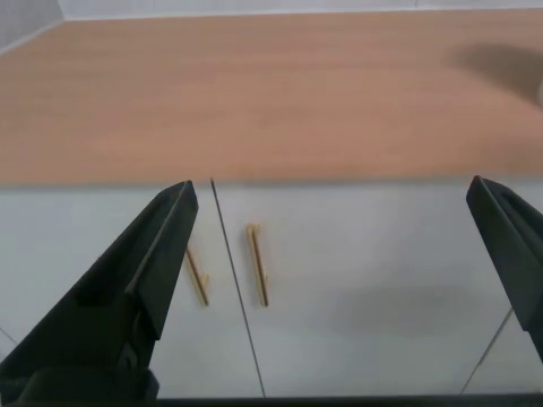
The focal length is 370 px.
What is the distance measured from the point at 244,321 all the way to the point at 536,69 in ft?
1.887

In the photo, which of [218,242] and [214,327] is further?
[214,327]

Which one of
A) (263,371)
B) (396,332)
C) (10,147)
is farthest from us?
(263,371)

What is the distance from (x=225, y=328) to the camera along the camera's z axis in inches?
23.68

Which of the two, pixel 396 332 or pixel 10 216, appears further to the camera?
pixel 396 332

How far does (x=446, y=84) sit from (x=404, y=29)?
263 mm

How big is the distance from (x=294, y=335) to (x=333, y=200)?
0.314m

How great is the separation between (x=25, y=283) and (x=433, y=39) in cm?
73.6

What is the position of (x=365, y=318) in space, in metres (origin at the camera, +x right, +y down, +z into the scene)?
(0.148, 0.180, 0.565)

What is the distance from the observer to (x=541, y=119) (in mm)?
391

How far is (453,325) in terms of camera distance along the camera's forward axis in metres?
0.575

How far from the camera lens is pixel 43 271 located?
501 millimetres

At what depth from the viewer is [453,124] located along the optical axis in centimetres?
39.2

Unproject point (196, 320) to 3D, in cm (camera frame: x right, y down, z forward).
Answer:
(-11.5, 18.2, 58.4)

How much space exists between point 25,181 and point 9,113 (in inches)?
6.73

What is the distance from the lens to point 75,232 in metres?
0.441

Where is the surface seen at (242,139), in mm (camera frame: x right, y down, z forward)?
(-30, -67, 399)

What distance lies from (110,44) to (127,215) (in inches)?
16.69

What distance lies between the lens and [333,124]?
0.409 metres

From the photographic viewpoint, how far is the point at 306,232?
42.9 cm

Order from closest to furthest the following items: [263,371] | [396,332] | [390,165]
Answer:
[390,165] < [396,332] < [263,371]

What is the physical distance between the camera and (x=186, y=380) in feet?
2.525
